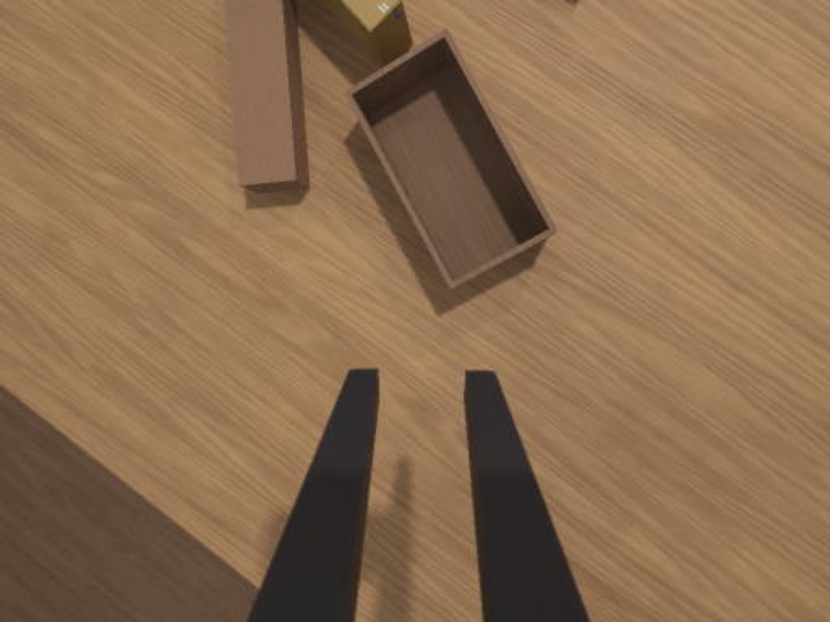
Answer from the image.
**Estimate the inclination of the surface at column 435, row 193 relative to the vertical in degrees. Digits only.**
90

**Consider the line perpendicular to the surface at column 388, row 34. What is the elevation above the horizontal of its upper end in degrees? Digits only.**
0

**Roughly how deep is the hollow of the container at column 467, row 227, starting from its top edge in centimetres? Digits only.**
2.9

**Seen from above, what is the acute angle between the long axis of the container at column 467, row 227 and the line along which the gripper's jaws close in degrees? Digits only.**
61

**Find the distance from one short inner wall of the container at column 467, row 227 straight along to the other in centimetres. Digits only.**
9.9

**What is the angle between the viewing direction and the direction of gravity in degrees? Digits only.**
8

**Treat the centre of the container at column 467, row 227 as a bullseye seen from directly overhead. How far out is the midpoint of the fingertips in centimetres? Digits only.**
7.9

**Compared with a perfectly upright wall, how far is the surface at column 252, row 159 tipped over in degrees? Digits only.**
90

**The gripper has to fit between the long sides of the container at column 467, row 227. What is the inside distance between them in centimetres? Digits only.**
4.9

